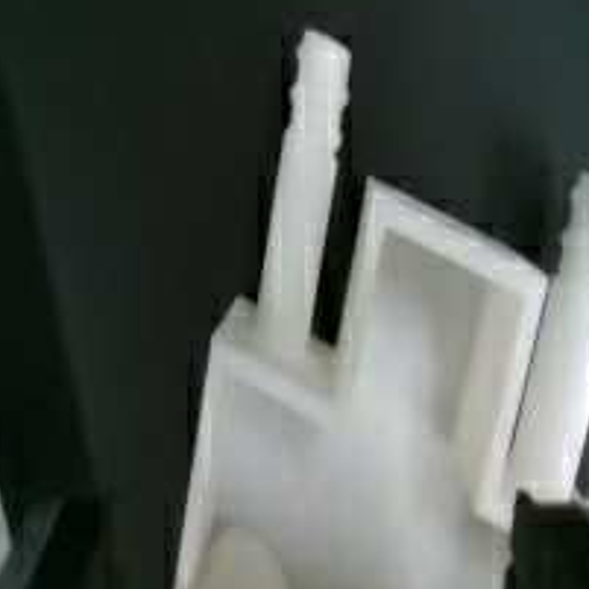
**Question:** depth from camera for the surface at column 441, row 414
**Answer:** 138 millimetres

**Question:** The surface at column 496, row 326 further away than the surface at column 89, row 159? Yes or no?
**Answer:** no

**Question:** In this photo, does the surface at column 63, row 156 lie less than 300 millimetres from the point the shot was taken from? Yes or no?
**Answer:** yes

